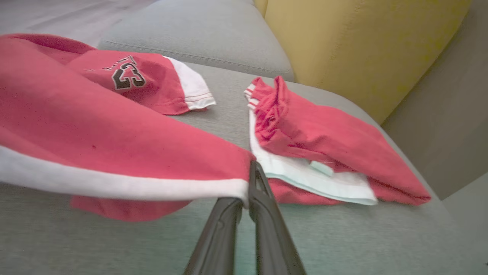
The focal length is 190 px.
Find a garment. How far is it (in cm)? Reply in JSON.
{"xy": [309, 131], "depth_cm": 19.1}
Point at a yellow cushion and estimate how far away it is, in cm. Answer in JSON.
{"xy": [363, 46], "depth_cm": 43.9}
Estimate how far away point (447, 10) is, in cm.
38.3
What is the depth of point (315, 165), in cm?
18.7
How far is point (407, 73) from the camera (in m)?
0.485
